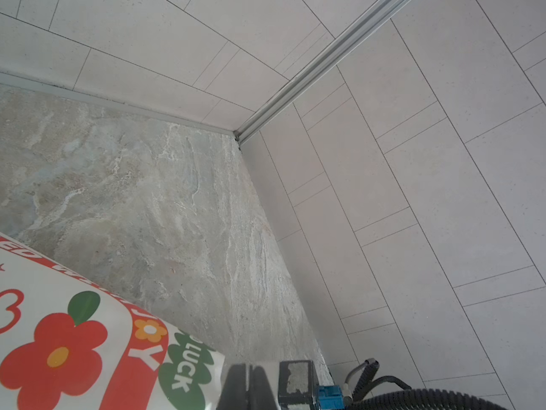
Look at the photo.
is the surface at (248, 405) behind the surface at (291, 222) depth-wise
(yes/no) no
Which has the larger depth value, the surface at (411, 7) or the surface at (57, 214)? I'd go with the surface at (411, 7).
Who is nearer to the camera, the surface at (388, 17) or the surface at (52, 322)? That's the surface at (52, 322).
Give me the depth of the surface at (375, 125). Measure in cm. Depth: 69.4 cm.
Distance, the surface at (375, 125) to the surface at (52, 322)? Measure in cm. About 69.2 cm.
